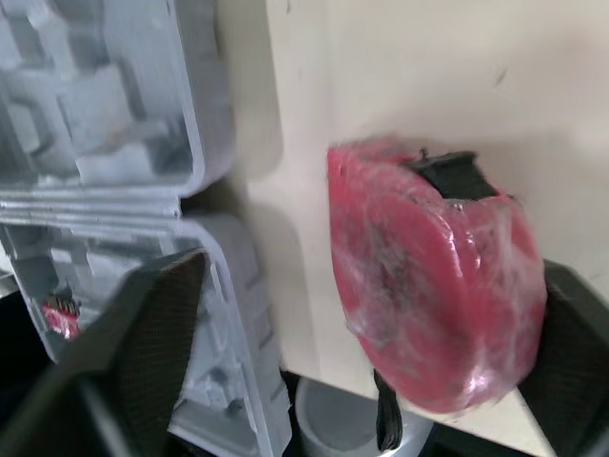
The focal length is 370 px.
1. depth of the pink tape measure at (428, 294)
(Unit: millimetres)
Roughly 71 millimetres.
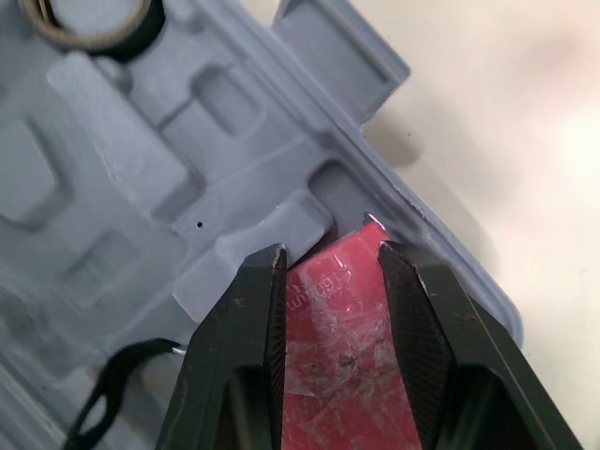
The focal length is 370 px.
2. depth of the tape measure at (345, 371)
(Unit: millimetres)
Roughly 93 millimetres.
